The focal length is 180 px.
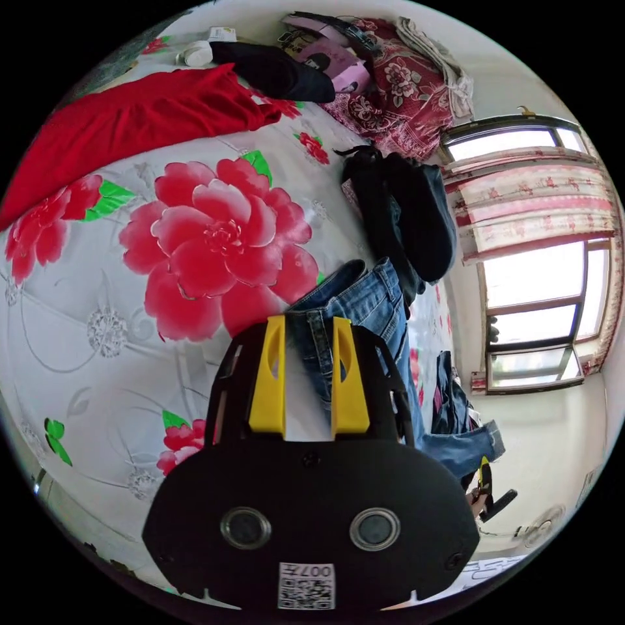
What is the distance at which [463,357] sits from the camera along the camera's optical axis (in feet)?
5.472

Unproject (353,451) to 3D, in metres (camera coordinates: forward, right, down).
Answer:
(0.048, 0.012, 0.042)

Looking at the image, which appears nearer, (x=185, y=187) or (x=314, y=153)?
(x=185, y=187)

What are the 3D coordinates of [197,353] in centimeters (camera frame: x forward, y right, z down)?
(11.2, -8.2, 2.5)

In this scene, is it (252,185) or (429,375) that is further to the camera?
(429,375)

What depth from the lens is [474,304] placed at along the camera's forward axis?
1327 millimetres

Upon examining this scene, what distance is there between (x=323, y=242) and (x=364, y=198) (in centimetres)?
14.2

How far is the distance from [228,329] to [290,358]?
6.7 cm

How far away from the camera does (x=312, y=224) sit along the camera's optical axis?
208mm

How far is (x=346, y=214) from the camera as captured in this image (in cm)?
26.8

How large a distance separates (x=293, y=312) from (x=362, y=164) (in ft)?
0.987

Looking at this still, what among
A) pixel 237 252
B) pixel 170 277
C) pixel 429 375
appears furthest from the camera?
pixel 429 375

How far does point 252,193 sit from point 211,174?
0.045 m

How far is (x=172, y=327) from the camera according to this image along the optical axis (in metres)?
0.101

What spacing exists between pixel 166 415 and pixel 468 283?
1.917 m

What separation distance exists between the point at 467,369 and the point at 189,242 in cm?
262.3

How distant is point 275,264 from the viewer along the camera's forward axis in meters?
0.165

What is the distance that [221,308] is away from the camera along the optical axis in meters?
0.127

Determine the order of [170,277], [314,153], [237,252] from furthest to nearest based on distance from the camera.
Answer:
[314,153] → [237,252] → [170,277]

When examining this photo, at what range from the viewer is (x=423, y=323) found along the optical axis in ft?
1.906

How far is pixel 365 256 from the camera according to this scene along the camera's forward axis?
29.2 centimetres

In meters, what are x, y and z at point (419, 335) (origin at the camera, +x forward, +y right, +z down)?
(0.520, 0.332, 0.054)

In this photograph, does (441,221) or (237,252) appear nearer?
(237,252)
